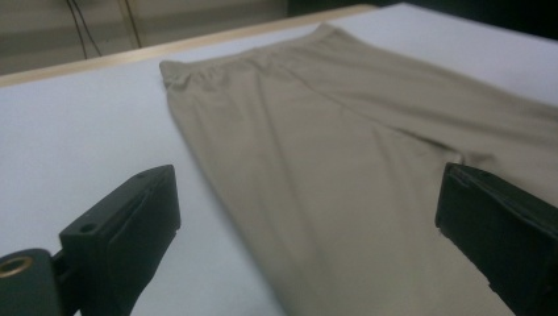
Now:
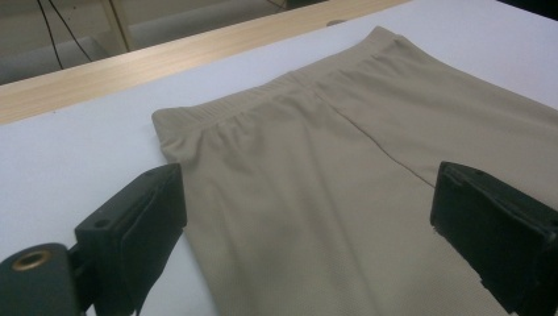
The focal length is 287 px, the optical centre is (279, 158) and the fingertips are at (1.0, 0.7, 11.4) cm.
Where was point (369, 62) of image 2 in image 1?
[313, 43]
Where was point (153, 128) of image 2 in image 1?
[159, 72]
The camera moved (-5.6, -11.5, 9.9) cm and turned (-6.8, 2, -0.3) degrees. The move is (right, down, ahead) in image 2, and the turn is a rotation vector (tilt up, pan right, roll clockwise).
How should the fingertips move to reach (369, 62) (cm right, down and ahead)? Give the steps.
Match in image 1: (313, 43)
Lens distortion: small
With the camera's turn undone = (313, 43) rotated by (6.8, -2, 0.3) degrees = (305, 2)
Shift in x = 305 − 369 = -64 px
Pixels from centre = 305 − 279 = 26 px
Depth = (focal length × move right − pixels from centre × move ahead) ÷ shift = (287 × (-5.6) − 26 × 9.9) ÷ (-64) = (-1607.2 − 257.4) ÷ (-64) = -1864.6 ÷ (-64) = 29.1 cm
Right of the camera = (x − centre x) × depth ÷ focal length = (369 − 279) × 29.1 ÷ 287 = 9.1 cm
Down from the camera = (y − centre y) × depth ÷ focal length = (62 − 158) × 29.1 ÷ 287 = -9.7 cm
Offset = (right, down, depth) − fingertips = (9.1, -9.7, 29.1) − (1.0, 0.7, 11.4) = (8.1, -10.4, 17.7) cm
If I closed now, would that point be between the fingertips? no
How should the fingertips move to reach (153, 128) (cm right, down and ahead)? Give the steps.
Match in image 1: (159, 72)
Lens distortion: small
With the camera's turn undone = (159, 72) rotated by (6.8, -2, 0.3) degrees = (142, 31)
Shift in y = 31 − 128 = -97 px
Pixels from centre = 31 − 158 = -127 px
Depth = (focal length × move down − pixels from centre × move ahead) ÷ shift = (287 × (-11.5) − (-127) × 9.9) ÷ (-97) = (-3300.5 − (-1257.3)) ÷ (-97) = -2043.2 ÷ (-97) = 21.1 cm
Right of the camera = (x − centre x) × depth ÷ focal length = (153 − 279) × 21.1 ÷ 287 = -9.3 cm
Down from the camera = (y − centre y) × depth ÷ focal length = (128 − 158) × 21.1 ÷ 287 = -2.2 cm
Offset = (right, down, depth) − fingertips = (-9.3, -2.2, 21.1) − (1.0, 0.7, 11.4) = (-10.3, -2.9, 9.7) cm
If I closed now, would that point be between the fingertips? no
